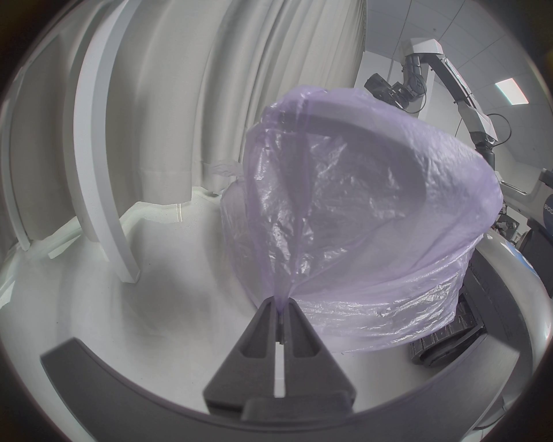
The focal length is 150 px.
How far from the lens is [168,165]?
26.9cm

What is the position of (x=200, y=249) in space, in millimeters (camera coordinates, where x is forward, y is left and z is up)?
(269, 148, -56)

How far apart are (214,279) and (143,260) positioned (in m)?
0.14

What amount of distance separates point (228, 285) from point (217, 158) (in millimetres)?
322

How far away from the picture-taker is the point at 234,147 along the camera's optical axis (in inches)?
15.94

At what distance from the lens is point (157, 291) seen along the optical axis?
0.17 metres

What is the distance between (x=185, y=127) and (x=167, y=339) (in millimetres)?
363

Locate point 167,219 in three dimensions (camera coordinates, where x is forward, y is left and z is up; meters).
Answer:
(0.308, 0.261, 0.004)

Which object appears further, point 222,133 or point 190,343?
point 222,133

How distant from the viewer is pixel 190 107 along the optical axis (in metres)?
0.23

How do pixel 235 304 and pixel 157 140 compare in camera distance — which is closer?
pixel 235 304

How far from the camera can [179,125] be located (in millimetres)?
236

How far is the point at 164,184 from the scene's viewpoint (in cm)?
28.4

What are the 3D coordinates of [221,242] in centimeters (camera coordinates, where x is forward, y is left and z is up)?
(30.9, 11.8, -4.5)

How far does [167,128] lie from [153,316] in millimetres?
331

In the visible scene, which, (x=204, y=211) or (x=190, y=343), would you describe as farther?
(x=204, y=211)

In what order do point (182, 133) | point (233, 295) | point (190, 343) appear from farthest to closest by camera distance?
point (182, 133), point (233, 295), point (190, 343)

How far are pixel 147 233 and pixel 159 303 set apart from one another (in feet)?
0.57

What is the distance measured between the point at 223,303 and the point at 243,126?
1.469 ft

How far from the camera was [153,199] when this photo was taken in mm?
286

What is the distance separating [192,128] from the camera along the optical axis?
262mm

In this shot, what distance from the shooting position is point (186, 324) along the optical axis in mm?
149

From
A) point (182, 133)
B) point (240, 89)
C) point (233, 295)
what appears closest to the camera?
point (233, 295)
